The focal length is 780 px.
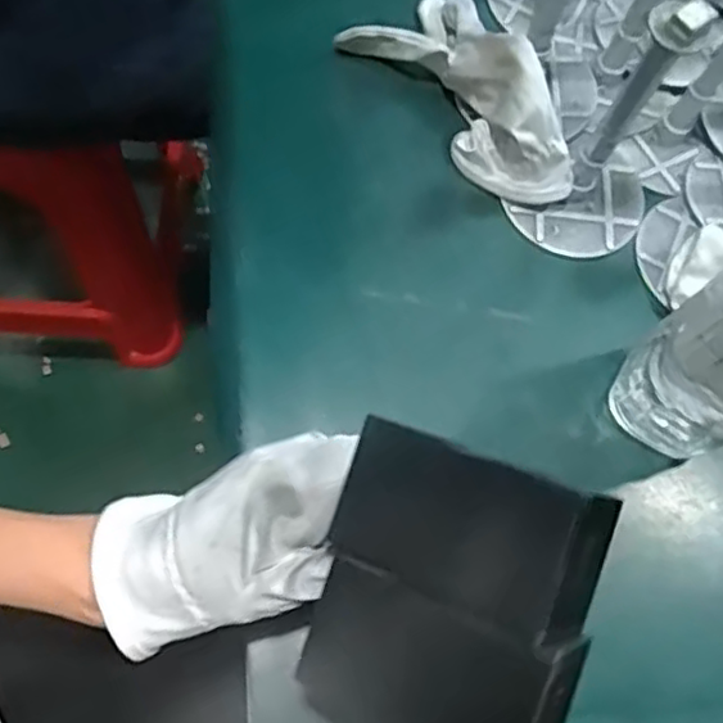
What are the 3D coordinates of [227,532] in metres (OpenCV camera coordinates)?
(-0.057, 0.073, 0.330)

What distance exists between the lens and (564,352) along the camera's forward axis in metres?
0.460

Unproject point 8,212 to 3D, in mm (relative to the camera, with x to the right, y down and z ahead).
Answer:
(-594, -250, 1300)

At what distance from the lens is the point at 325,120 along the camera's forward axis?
1.642ft

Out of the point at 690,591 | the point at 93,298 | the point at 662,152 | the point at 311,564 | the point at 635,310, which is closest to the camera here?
the point at 311,564

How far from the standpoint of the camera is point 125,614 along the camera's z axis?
0.336 m

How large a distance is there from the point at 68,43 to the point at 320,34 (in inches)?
9.43

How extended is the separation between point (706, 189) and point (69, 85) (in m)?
0.510

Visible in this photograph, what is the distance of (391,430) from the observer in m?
0.308

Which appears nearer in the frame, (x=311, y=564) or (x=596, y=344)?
(x=311, y=564)

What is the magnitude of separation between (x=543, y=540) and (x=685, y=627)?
0.208 m

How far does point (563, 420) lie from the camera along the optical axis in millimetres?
443

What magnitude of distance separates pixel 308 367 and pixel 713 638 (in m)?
0.265

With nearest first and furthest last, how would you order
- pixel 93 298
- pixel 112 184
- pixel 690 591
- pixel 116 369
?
pixel 690 591 < pixel 112 184 < pixel 93 298 < pixel 116 369

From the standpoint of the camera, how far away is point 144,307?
43.28 inches

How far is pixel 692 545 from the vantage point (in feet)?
1.430

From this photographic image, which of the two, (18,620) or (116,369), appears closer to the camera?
(18,620)

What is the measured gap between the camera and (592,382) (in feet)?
1.491

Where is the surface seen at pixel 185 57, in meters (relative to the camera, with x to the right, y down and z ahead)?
(-0.142, -0.245, 0.625)

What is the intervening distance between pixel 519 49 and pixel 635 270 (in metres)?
0.152

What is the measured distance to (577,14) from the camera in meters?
0.564

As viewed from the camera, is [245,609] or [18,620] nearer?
[245,609]

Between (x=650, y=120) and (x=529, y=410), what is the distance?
9.19 inches
